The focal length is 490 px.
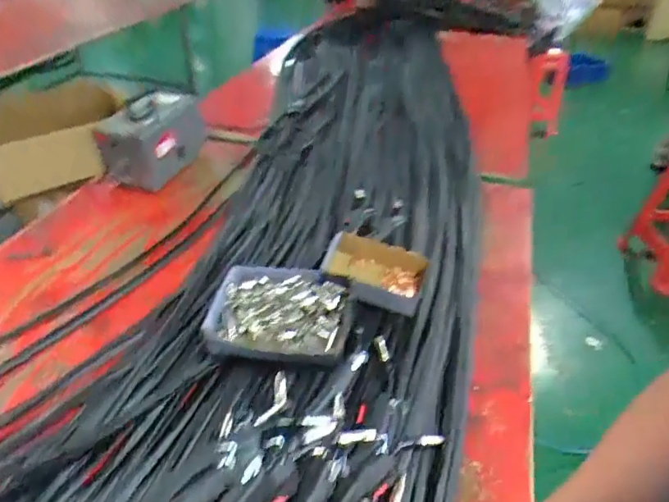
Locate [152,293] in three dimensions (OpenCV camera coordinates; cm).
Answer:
(-39.1, 9.0, 104.0)

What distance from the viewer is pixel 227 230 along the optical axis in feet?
4.00

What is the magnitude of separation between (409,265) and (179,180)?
2.310 ft

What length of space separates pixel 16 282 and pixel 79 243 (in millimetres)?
189

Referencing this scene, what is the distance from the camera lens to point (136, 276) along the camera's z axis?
1.06m

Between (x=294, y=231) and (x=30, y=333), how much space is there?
0.80m

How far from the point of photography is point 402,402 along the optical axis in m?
0.78

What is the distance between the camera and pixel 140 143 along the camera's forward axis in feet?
4.46

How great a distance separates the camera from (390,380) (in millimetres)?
830

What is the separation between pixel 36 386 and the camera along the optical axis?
0.93 metres

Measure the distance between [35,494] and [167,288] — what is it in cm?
43.6

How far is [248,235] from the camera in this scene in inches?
49.16

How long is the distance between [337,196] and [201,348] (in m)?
0.80

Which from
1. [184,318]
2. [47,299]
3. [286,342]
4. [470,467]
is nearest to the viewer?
[470,467]

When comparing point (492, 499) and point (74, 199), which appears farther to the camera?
point (74, 199)

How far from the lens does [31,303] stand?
3.860 ft

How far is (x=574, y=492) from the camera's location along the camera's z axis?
450 mm

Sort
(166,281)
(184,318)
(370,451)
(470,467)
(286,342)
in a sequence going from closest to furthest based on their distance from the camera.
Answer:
(370,451) < (470,467) < (286,342) < (184,318) < (166,281)

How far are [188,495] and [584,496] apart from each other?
17.04 inches

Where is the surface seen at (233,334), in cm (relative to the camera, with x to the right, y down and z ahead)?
(-17.9, 14.7, 85.8)

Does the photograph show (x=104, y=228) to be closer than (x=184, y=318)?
No

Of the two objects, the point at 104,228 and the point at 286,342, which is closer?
the point at 286,342

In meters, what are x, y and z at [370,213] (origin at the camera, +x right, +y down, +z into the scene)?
(0.087, -0.089, 1.155)
